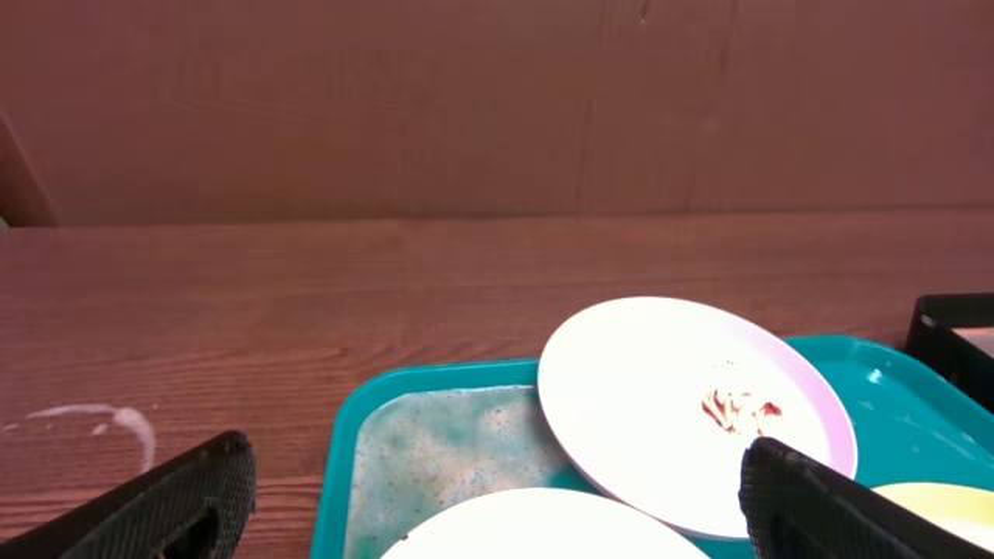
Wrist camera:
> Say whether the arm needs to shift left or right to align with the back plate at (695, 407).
Right.
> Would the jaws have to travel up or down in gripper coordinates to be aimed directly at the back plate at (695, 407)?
Down.
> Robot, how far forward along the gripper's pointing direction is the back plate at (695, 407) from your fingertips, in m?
0.191 m.
